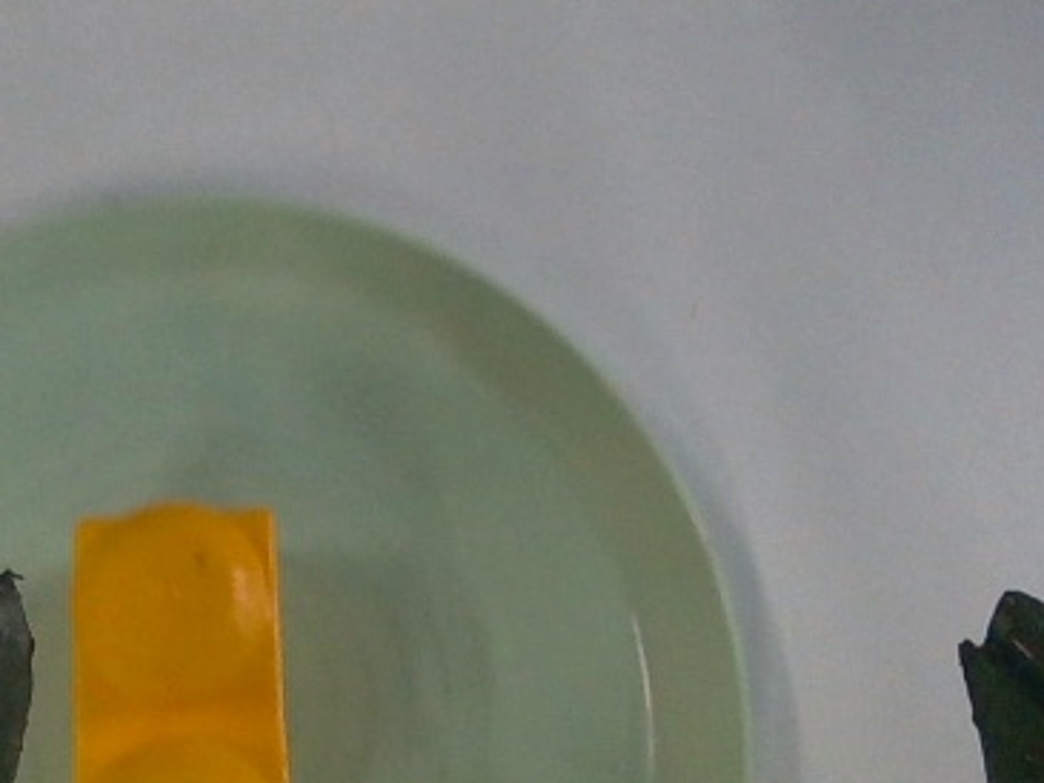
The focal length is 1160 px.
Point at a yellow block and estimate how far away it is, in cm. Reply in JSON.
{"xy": [187, 738], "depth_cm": 14.5}
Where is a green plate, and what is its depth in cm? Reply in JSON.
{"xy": [596, 630], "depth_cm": 20.2}
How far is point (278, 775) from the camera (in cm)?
15.1
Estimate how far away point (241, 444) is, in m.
0.21
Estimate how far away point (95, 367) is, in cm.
21.4
